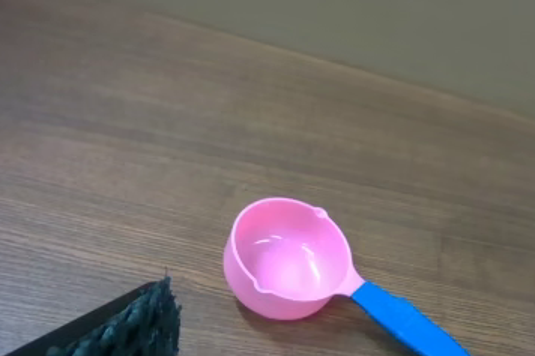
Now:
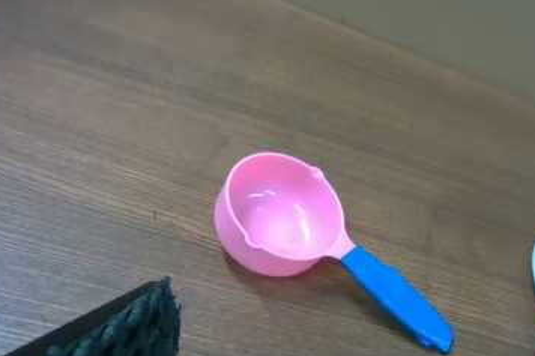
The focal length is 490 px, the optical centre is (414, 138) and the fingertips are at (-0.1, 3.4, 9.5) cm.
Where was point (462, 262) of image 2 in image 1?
[475, 285]
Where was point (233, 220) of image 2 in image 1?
[241, 267]
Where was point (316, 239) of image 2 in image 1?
[325, 278]
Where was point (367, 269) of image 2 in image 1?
[378, 303]
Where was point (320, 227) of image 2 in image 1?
[329, 266]
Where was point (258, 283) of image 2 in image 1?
[271, 328]
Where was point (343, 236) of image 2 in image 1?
[352, 272]
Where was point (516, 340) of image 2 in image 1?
out of view
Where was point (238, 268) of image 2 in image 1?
[251, 315]
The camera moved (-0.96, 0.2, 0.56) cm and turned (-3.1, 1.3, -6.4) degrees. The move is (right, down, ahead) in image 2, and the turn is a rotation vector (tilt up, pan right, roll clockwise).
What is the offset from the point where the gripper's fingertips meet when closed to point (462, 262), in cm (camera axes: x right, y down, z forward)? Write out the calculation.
Same point in image 1: (475, 285)
Lens distortion: small
With the camera's turn undone = (475, 285) rotated by (3.1, -1.3, 6.4) degrees = (448, 261)
Parallax in x = 448 − 462 = -14 px
Pixels from centre = 448 − 414 = 34 px
Depth = (focal length × move right − pixels from centre × move ahead) / parallax = (490 × (-0.96) − 34 × 0.56) / (-14) = (-470.4 − 19.04) / (-14) = -489.44 / (-14) = 35.0 cm
Right of the camera = (x − centre x) × depth / focal length = (462 − 414) × 35.0 / 490 = 3.4 cm
Down from the camera = (y − centre y) × depth / focal length = (262 − 138) × 35.0 / 490 = 8.9 cm
From the fingertips = (right, down, depth) − fingertips = (3.4, 8.9, 35.0) − (-0.1, 3.4, 9.5) = (3.5, 5.5, 25.5) cm
Between the fingers? no
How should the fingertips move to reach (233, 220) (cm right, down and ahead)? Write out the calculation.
Same point in image 1: (241, 267)
Lens distortion: small
With the camera's turn undone = (241, 267) rotated by (3.1, -1.3, 6.4) degrees = (219, 220)
Parallax in x = 219 − 233 = -14 px
Pixels from centre = 219 − 414 = -195 px
Depth = (focal length × move right − pixels from centre × move ahead) / parallax = (490 × (-0.96) − (-195) × 0.56) / (-14) = (-470.4 − (-109.2)) / (-14) = -361.2 / (-14) = 25.8 cm
Right of the camera = (x − centre x) × depth / focal length = (233 − 414) × 25.8 / 490 = -9.5 cm
Down from the camera = (y − centre y) × depth / focal length = (220 − 138) × 25.8 / 490 = 4.3 cm
From the fingertips = (right, down, depth) − fingertips = (-9.5, 4.3, 25.8) − (-0.1, 3.4, 9.5) = (-9.4, 0.9, 16.3) cm
Between the fingers? no
